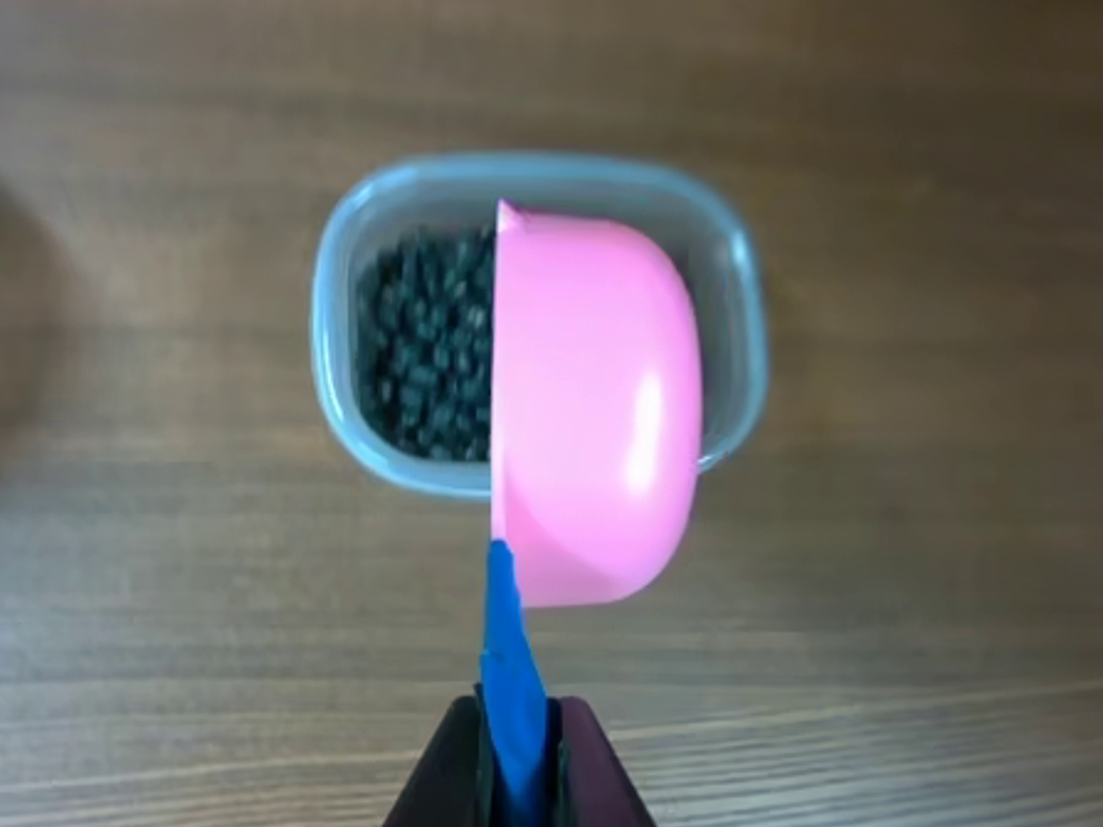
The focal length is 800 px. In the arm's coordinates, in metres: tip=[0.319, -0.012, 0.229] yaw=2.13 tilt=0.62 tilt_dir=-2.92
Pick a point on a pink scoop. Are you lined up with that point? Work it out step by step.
Pink scoop: pixel (590, 406)
Going straight down, the gripper lands at: (389, 614)
Error right in the picture ≈ 0.012 m
Error up in the picture ≈ 0.042 m
Picture right, in the arm's axes = (cos(yaw), sin(yaw)) = (cos(2.13), sin(2.13)) = (-0.531, 0.848)
Picture up, in the arm's axes = (-sin(yaw), cos(yaw)) = (-0.848, -0.531)
Move = error right × picture right + error up × picture up = 0.012 × (-0.531, 0.848) + 0.042 × (-0.848, -0.531) = (-0.042, -0.012) m
Goal = tip + move = (0.319, -0.012) + (-0.042, -0.012) = (0.277, -0.024) m
Distance to move = √((-0.042)² + (-0.012)²) = 0.044 m
Lined up (within 0.02 m)? 0.044 ≥ 0.02, so no
